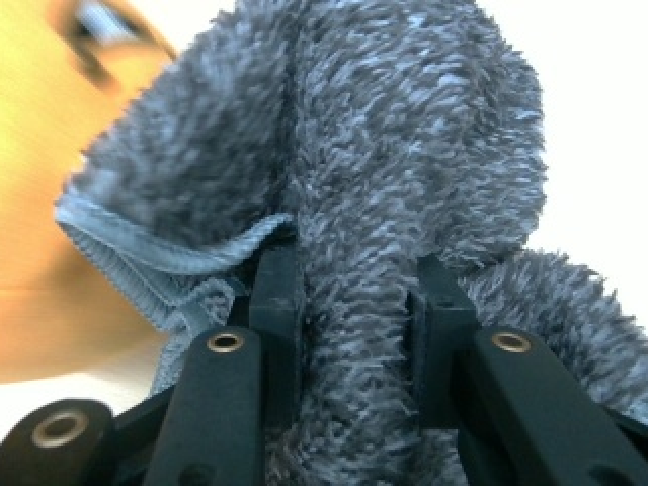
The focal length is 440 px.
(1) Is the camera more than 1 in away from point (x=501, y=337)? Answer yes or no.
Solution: yes
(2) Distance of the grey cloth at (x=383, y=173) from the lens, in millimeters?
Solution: Roughly 85 mm.
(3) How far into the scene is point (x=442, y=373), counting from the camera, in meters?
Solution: Point (x=442, y=373) sits about 0.08 m away.
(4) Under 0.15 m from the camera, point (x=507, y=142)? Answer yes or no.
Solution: yes
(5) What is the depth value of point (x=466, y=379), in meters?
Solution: 0.07 m.
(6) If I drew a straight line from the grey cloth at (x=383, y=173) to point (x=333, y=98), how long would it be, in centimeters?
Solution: 2 cm or so.
